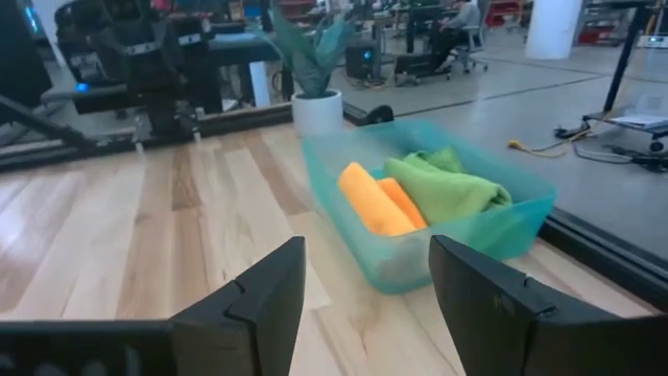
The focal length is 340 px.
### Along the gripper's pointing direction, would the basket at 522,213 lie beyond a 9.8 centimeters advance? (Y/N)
Y

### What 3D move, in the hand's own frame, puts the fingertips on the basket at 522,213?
right 14.9 centimeters; down 6.5 centimeters; forward 16.8 centimeters

